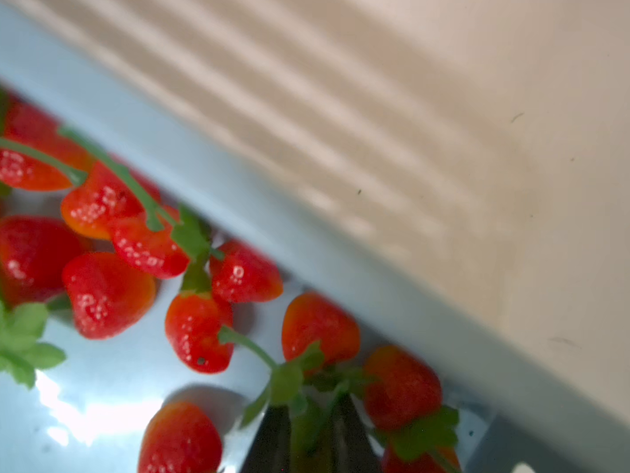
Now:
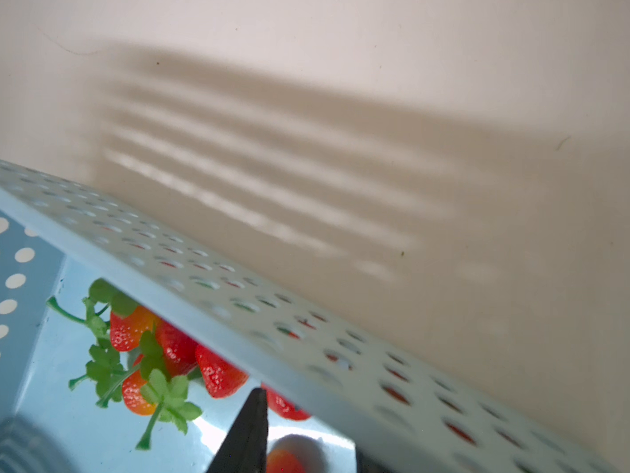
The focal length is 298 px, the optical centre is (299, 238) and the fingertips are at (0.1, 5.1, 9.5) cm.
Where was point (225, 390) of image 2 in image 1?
[109, 328]
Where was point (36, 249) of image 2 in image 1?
out of view
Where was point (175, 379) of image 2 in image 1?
[22, 308]
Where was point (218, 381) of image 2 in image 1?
[99, 315]
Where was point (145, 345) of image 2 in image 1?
out of view
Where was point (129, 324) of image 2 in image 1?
out of view
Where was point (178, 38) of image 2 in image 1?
out of view
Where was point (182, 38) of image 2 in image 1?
out of view
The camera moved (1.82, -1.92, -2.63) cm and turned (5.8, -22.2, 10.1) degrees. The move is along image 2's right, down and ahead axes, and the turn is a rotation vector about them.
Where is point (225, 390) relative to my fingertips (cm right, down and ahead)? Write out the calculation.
Match in image 1: (109, 328)
Lens distortion: small
Without the rotation = (109, 328) rotated by (-5.8, 22.2, -10.1) degrees = (259, 367)
Shift in x = 259 - 225 = 34 px
Pixels from centre = 259 - 299 = -40 px
Depth = (focal length · move right - pixels from centre · move ahead) / shift = (298 · 1.82 - (-40) · (-2.63)) / 34 = (542.36 - 105.2) / 34 = 437.16 / 34 = 12.9 cm
Right of the camera ≈ -3.2 cm
Down from the camera ≈ 6.1 cm
From the fingertips = (right, down, depth) - fingertips = (-3.2, 6.1, 12.9) - (0.1, 5.1, 9.5) = (-3.3, 1.0, 3.4) cm
Between the fingers? no
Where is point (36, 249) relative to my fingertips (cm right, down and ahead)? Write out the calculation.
Match in image 1: out of view, so can't triangulate
Depth by eye ≈ 17.6 cm
Right of the camera = (x - centre x) · depth / focal length = (36 - 299) · 17.6 / 298 = -15.5 cm
Down from the camera = (y - centre y) · depth / focal length = (249 - 238) · 17.6 / 298 = 0.6 cm
From the fingertips = (right, down, depth) - fingertips = (-15.5, 0.6, 17.6) - (0.1, 5.1, 9.5) = (-15.6, -4.5, 8.1) cm
Between the fingers? no
